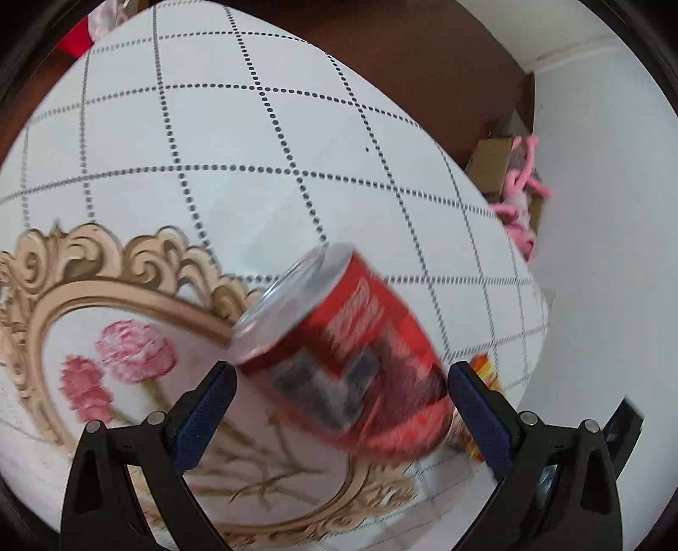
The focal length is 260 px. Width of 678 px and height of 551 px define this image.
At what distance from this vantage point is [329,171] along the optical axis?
0.452 ft

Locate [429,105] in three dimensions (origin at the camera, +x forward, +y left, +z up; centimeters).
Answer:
(70.7, -30.9, 63.4)

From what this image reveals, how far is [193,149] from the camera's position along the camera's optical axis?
107 millimetres

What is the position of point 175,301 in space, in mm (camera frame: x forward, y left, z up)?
(108, 81, -7)

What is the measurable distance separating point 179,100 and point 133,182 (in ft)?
0.18

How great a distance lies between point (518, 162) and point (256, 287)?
3.115 ft

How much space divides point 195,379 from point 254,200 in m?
0.10

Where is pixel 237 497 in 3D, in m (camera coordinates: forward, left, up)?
(0.123, 0.071, -0.143)

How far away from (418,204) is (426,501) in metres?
0.29

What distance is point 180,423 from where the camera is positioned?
0.200 feet

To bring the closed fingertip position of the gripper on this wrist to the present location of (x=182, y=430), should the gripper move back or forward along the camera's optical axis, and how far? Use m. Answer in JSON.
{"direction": "back", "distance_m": 0.072}

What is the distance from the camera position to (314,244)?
13.7cm

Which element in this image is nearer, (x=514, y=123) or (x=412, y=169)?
(x=412, y=169)

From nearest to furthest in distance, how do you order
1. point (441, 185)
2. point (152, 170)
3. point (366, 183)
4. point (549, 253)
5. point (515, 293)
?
point (152, 170)
point (366, 183)
point (441, 185)
point (515, 293)
point (549, 253)

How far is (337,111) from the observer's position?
137 mm

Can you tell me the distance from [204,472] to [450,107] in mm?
1137

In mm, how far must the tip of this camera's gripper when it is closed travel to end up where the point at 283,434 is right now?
64

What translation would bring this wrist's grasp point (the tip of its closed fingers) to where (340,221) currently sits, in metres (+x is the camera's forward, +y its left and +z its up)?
(0.012, 0.000, 0.071)

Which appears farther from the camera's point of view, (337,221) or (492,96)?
(492,96)

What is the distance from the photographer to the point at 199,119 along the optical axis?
0.345 ft

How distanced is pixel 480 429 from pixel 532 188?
0.96 meters

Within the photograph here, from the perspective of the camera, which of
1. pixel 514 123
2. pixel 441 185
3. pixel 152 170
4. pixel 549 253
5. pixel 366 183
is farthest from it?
pixel 514 123

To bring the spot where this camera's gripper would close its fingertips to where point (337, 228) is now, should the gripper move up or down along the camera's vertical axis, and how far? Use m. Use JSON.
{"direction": "up", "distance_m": 0.068}

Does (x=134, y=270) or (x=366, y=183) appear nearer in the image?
(x=134, y=270)

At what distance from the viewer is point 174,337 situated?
0.356 feet

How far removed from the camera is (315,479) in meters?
0.15

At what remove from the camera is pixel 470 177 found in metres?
0.68
